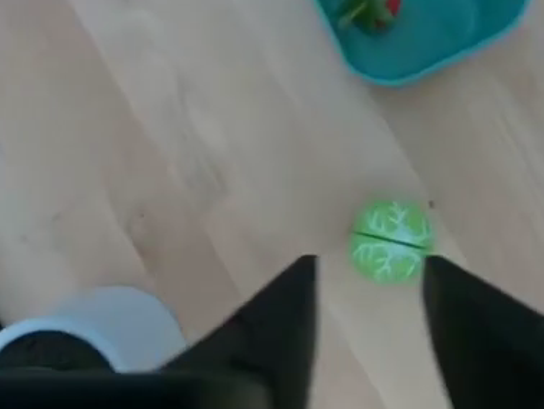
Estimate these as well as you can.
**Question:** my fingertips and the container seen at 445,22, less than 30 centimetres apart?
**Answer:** Yes

